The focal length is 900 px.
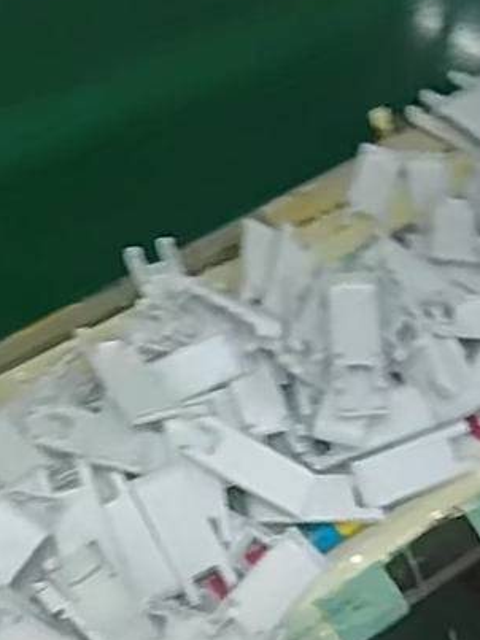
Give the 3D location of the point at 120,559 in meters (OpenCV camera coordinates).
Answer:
(-0.082, 0.164, 0.599)

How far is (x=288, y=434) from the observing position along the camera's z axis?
0.692 meters

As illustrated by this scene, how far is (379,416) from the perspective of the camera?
0.689 metres

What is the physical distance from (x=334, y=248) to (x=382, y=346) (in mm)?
128

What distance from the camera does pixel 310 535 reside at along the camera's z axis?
2.167 feet

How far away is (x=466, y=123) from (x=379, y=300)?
266mm

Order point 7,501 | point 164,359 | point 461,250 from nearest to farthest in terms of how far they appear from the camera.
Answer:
point 7,501 → point 164,359 → point 461,250

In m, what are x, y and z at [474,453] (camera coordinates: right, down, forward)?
(0.183, 0.105, 0.705)

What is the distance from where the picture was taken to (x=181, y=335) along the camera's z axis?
71.2 cm

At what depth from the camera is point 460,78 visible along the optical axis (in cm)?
93.3

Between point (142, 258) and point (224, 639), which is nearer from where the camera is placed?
point (224, 639)

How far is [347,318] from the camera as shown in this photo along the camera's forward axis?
715mm

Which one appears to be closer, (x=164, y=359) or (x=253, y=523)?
(x=253, y=523)

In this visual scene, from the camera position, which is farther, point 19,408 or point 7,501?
point 19,408

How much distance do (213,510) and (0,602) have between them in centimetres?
16.5

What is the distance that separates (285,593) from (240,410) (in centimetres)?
15.0

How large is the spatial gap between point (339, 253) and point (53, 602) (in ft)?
1.284

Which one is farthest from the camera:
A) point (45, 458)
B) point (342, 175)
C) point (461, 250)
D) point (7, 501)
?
point (342, 175)

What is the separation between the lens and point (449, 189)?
85.6 centimetres

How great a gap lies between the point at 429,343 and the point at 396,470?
0.334 feet

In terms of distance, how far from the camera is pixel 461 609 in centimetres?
131.7

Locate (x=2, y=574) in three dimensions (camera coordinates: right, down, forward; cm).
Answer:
(-14.9, 15.9, 54.5)

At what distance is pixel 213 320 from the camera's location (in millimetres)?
713
